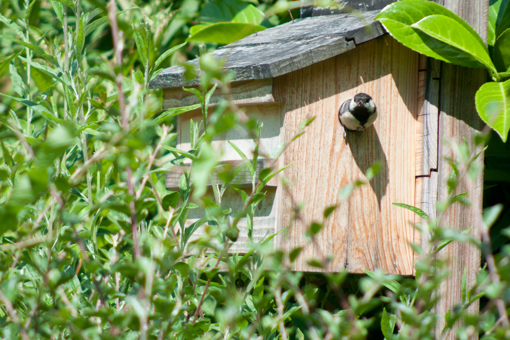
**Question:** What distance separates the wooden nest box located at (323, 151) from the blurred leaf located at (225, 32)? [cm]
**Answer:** 28.2 cm

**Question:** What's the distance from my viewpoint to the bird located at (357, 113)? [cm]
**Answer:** 69.8 cm

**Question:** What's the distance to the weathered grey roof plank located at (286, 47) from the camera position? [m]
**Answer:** 0.741 m

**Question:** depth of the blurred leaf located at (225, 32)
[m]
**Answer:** 0.919 m

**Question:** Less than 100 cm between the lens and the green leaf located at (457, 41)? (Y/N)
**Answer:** Y

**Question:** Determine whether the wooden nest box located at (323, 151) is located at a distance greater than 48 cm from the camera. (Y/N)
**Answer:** Y

